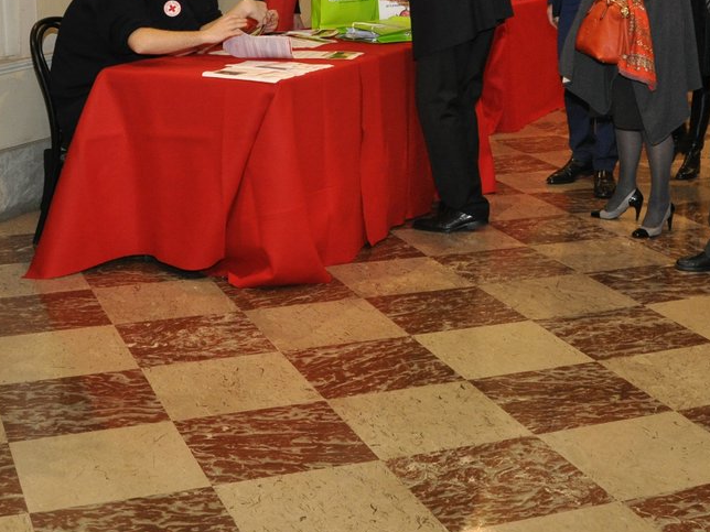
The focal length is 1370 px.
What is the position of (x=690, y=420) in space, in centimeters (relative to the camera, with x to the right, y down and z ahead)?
(90, 41, 368)

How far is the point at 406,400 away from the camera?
3.85 meters

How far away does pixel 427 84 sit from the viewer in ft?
18.1

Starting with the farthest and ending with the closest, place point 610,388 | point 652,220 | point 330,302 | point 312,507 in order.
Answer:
point 652,220, point 330,302, point 610,388, point 312,507

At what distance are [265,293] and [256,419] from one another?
1.20 meters

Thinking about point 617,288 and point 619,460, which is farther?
point 617,288

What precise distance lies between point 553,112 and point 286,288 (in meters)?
4.17

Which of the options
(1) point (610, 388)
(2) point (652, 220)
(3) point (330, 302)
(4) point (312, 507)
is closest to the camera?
(4) point (312, 507)

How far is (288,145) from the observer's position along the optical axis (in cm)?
473

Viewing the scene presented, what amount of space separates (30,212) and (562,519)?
3571 mm

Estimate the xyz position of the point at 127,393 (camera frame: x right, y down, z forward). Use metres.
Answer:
(-0.64, 0.35, 3.93)

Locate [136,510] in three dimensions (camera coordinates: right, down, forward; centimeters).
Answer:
(-49, 55, 319)

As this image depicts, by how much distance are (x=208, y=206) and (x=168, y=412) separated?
127cm

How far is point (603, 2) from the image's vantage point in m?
5.32

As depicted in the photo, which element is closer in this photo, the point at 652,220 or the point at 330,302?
the point at 330,302

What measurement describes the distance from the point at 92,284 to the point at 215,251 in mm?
455

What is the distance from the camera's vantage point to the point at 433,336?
441 cm

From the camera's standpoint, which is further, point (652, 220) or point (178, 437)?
point (652, 220)

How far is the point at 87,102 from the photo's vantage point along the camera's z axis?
16.2 ft

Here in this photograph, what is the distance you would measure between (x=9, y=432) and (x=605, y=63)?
2.89 metres

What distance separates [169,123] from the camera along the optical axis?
4867 mm

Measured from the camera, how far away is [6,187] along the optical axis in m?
5.88

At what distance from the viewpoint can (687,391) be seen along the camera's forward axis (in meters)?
3.90
